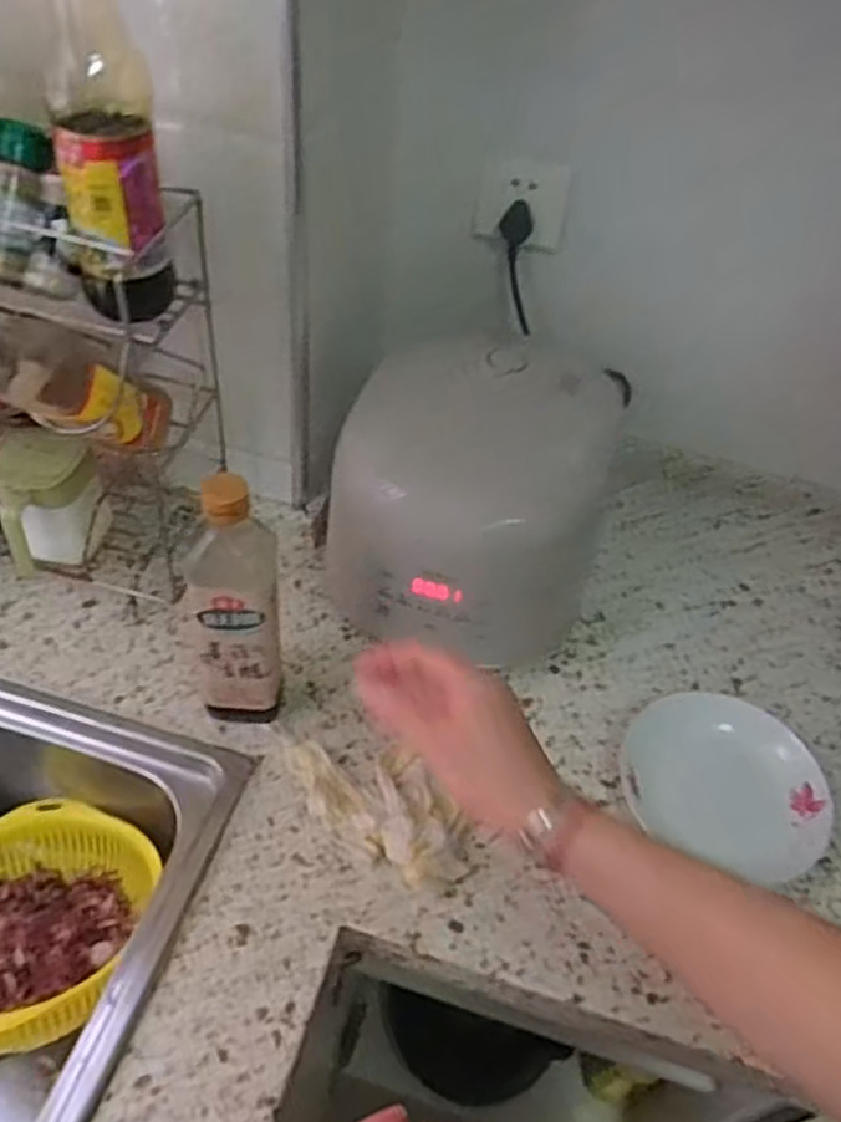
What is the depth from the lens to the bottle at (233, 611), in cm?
65.9
